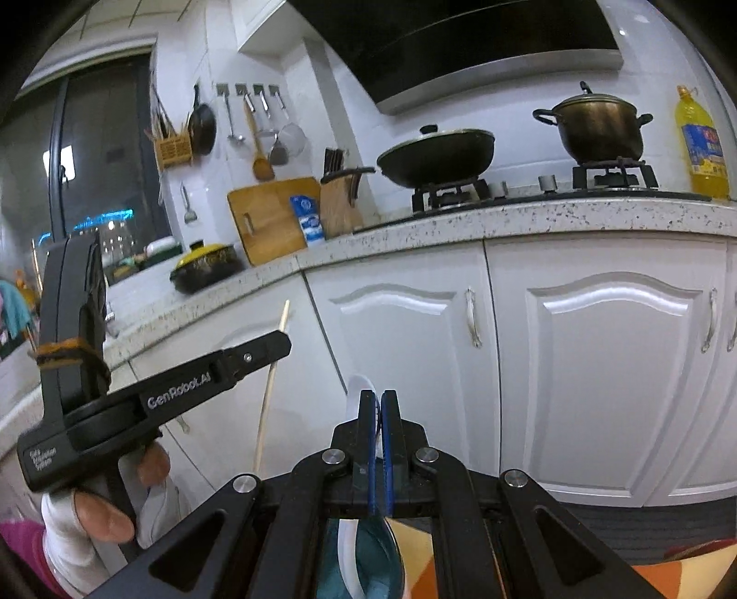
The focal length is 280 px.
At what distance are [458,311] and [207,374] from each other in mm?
453

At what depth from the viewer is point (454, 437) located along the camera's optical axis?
643 mm

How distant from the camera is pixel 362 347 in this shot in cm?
69.0

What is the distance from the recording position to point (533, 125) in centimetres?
62.6

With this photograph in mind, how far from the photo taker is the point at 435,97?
73.6 centimetres

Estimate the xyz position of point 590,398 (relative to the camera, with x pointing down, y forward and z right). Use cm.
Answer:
(12.8, 38.6, 39.6)

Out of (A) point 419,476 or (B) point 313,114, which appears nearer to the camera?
(A) point 419,476

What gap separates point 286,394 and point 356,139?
1.031 m

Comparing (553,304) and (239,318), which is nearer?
(553,304)

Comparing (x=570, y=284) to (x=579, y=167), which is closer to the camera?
(x=570, y=284)

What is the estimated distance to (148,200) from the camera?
813 millimetres

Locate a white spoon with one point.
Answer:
(357,392)

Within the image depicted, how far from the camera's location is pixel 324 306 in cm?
70.6

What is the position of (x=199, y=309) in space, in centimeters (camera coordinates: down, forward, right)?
(-3.4, 47.5, -32.9)

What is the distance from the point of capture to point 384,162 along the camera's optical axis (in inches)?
24.30

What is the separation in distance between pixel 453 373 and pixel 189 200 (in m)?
1.117

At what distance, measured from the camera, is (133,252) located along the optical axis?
79.4 centimetres

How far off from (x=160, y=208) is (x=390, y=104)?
987mm
